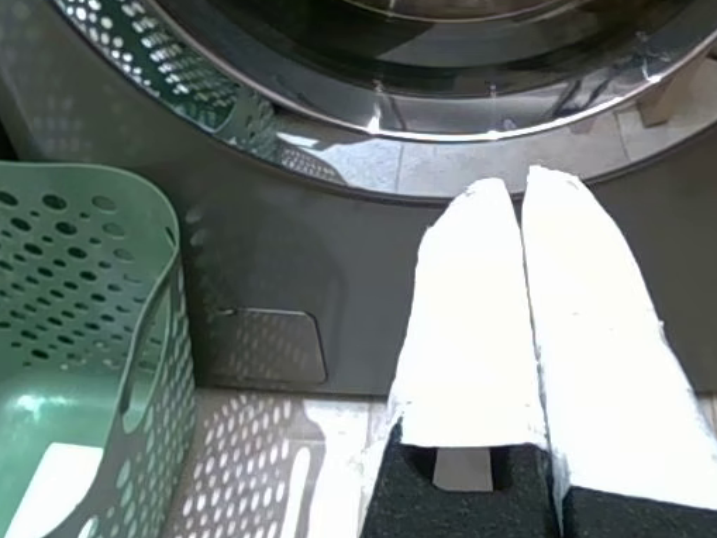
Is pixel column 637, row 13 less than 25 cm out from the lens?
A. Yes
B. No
B
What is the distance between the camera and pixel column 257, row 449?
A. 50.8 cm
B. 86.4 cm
B
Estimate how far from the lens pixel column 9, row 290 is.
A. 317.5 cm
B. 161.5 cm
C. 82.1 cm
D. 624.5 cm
C
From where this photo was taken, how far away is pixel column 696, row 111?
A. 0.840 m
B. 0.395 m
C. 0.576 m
C
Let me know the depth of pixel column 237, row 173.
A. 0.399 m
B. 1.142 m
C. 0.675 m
C
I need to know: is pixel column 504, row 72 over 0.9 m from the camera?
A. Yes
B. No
B
